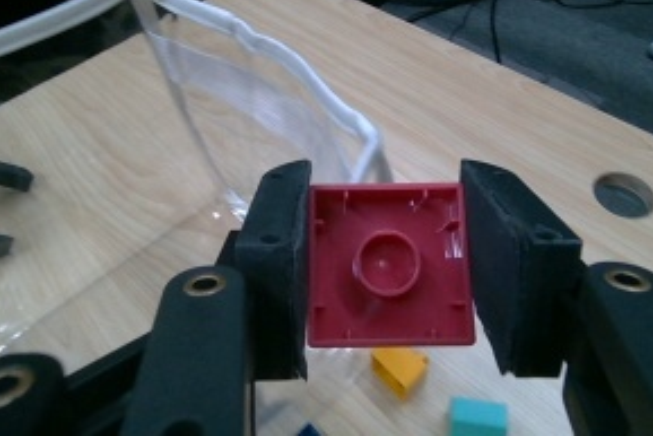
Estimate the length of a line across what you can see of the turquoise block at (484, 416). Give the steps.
Physical span: about 3.2 cm
Opposite edges: (450, 416), (507, 416)
Span in pixels = 507 - 450 = 57 px
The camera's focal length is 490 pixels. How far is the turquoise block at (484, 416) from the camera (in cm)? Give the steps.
Distance from the camera = focal length * physical span / span in pixels = 490 * 3.2 / 57 = 27.5 cm
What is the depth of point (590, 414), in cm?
6.3
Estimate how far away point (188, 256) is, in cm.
39.5
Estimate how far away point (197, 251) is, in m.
0.397
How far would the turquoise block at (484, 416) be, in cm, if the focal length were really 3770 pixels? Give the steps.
Distance from the camera = focal length * physical span / span in pixels = 3770 * 3.2 / 57 = 211.6 cm
